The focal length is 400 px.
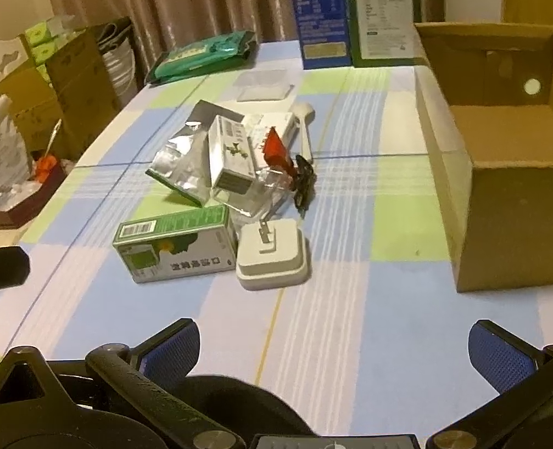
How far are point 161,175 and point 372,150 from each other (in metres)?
0.261

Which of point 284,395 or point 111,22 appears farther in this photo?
point 111,22

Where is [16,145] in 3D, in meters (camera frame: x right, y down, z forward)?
(-0.851, -0.248, 1.125)

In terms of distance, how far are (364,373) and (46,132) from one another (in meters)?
1.333

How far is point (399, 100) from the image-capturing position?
22.69 inches

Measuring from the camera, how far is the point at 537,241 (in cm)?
26.4

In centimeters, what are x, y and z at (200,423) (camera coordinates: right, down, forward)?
(-1.4, 3.3, 6.3)

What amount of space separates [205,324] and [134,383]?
0.289 m

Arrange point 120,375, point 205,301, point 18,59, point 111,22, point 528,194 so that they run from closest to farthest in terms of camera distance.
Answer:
point 120,375 < point 528,194 < point 205,301 < point 18,59 < point 111,22

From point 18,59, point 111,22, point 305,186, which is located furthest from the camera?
point 111,22

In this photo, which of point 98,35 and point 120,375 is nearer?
point 120,375

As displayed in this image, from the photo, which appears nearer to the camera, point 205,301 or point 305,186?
point 205,301

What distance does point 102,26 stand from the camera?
152.9 centimetres

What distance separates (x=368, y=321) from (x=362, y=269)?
57mm

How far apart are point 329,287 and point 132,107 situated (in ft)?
1.944

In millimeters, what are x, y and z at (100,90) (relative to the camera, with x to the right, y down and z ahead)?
(-696, -510, 1441)

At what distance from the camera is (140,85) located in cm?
179.2

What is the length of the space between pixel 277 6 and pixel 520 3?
1.080 m

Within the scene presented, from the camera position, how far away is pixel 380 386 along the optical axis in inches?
10.99

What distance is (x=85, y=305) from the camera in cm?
40.3

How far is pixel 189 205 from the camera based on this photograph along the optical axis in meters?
0.491

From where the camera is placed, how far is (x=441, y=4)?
4.441ft

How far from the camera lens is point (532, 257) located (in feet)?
0.904
